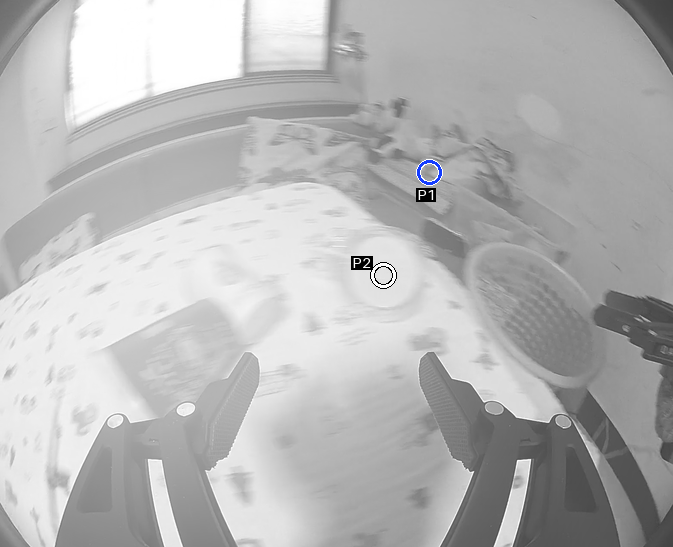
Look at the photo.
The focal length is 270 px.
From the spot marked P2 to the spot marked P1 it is 93 cm.
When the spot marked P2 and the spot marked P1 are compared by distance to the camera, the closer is the spot marked P2.
